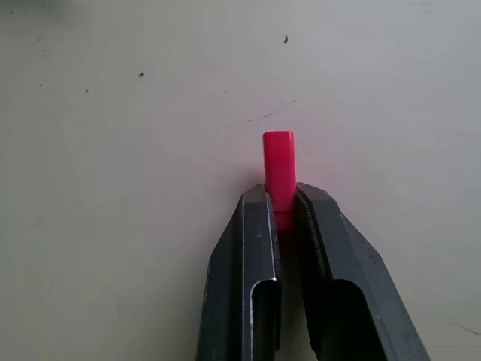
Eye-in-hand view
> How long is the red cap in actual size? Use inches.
1.2 inches.
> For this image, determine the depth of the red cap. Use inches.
3.6 inches.
